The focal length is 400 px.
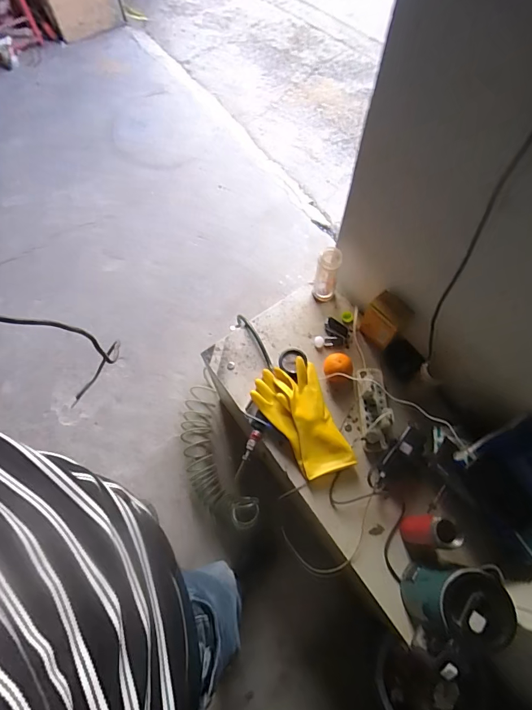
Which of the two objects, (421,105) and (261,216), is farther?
(261,216)

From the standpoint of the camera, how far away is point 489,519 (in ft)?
2.34

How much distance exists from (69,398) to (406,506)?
3.481 feet

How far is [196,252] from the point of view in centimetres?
147.9

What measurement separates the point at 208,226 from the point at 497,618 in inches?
56.21

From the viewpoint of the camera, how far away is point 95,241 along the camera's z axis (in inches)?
60.35

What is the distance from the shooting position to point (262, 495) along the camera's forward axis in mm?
1111

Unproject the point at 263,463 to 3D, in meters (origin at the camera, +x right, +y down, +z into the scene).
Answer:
(-0.007, 0.310, 1.131)

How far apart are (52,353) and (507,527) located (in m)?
1.36

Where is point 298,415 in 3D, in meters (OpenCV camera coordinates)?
(0.072, 0.135, 0.881)

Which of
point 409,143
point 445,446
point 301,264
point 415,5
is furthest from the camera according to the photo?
point 301,264

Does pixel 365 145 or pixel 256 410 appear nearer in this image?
pixel 365 145

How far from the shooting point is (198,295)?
141.9 centimetres

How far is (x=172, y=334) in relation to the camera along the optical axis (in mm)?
1352

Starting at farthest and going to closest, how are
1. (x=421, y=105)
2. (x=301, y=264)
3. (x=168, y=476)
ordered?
(x=301, y=264)
(x=168, y=476)
(x=421, y=105)

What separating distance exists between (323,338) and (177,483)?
0.60 metres

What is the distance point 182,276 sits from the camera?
1452 millimetres

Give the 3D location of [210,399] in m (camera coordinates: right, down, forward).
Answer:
(-0.168, 0.137, 1.210)

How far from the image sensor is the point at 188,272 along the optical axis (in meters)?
1.46

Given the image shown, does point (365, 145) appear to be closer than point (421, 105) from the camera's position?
No

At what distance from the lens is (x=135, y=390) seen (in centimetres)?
128.4

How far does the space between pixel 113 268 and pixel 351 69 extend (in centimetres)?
129.7

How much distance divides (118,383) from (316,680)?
38.32 inches
